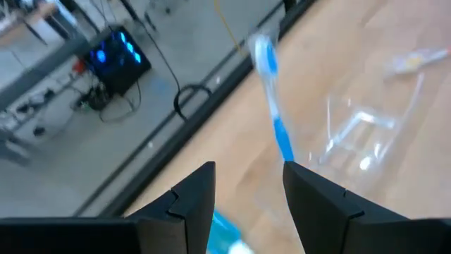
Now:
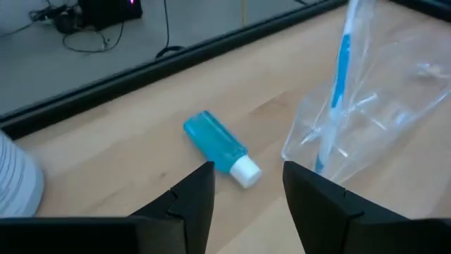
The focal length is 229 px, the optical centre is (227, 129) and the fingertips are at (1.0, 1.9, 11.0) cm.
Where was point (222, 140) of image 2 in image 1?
[220, 230]
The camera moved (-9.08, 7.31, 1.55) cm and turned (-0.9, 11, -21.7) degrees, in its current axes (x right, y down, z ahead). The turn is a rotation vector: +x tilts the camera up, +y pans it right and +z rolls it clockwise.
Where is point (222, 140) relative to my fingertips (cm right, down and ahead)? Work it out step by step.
Same point in image 1: (220, 230)
Lens distortion: small
Without the rotation = (220, 230) rotated by (0.9, -11, 21.7) degrees = (138, 211)
Shift in x = 138 - 222 = -84 px
Pixels from centre = 138 - 227 = -89 px
Depth = (focal length · move right - pixels from centre · move ahead) / shift = (229 · (-9.08) - (-89) · 1.55) / (-84) = (-2079.32 - (-137.95)) / (-84) = -1941.37 / (-84) = 23.1 cm
Right of the camera = (x - centre x) · depth / focal length = (222 - 227) · 23.1 / 229 = -0.5 cm
Down from the camera = (y - centre y) · depth / focal length = (140 - 129) · 23.1 / 229 = 1.1 cm
Offset = (right, down, depth) - fingertips = (-0.5, 1.1, 23.1) - (1.0, 1.9, 11.0) = (-1.5, -0.8, 12.1) cm
Between the fingers? no
